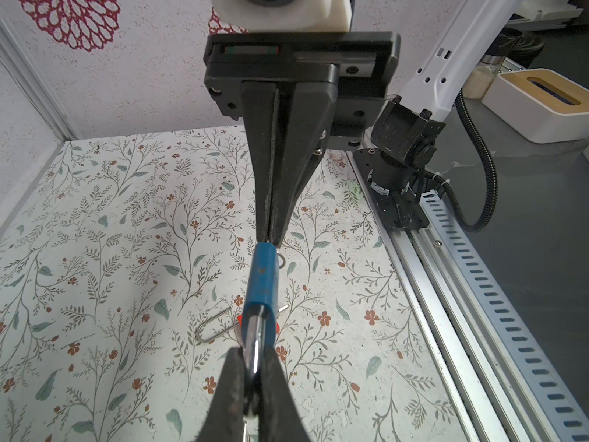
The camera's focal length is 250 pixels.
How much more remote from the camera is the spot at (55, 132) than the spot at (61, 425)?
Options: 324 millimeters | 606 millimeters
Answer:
324 millimeters
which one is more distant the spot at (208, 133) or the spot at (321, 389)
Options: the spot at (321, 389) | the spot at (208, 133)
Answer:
the spot at (208, 133)
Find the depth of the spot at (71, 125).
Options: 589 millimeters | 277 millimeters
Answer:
589 millimeters
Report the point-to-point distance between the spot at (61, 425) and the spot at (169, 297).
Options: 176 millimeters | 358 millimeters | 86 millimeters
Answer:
176 millimeters
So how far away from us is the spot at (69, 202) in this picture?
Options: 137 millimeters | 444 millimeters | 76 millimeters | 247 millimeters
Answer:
444 millimeters
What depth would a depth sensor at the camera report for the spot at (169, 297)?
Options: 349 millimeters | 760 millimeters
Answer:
349 millimeters
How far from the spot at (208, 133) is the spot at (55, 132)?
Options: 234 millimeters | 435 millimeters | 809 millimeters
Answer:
435 millimeters
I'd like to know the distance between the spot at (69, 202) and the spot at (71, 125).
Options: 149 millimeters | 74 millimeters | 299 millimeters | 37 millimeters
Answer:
299 millimeters
